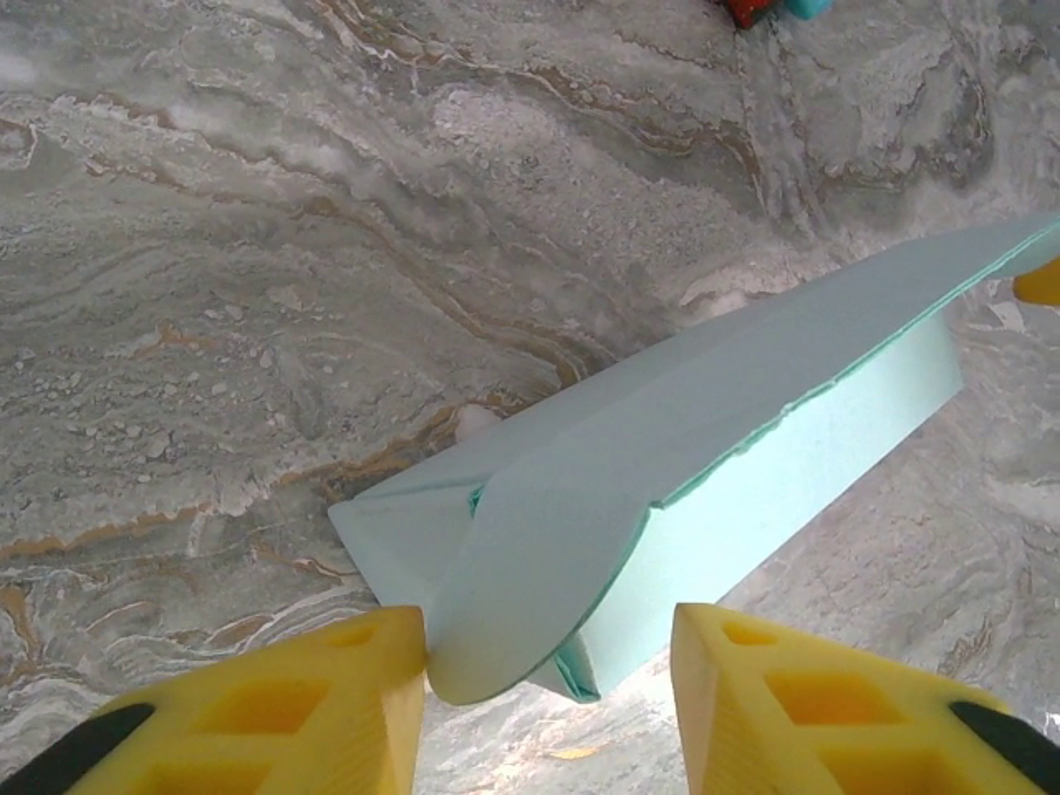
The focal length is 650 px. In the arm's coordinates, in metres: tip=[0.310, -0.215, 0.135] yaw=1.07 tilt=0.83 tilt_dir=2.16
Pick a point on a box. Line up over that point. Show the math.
Box: at (663, 481)
Going straight down, the gripper lands at: (371, 609)
Error right in the picture ≈ 0.012 m
Error up in the picture ≈ 0.021 m
Picture right, in the arm's axes = (cos(yaw), sin(yaw)) = (cos(1.07), sin(1.07)) = (0.480, 0.877)
Picture up, in the arm's axes = (-sin(yaw), cos(yaw)) = (-0.877, 0.480)
Move = error right × picture right + error up × picture up = 0.012 × (0.480, 0.877) + 0.021 × (-0.877, 0.480) = (-0.013, 0.021) m
Target = tip + move = (0.310, -0.215) + (-0.013, 0.021) = (0.297, -0.194) m
Length of the move = √((-0.013)² + 0.021²) = 0.025 m
Lined up to begin with (within 0.02 m)? 0.025 ≥ 0.02, so no
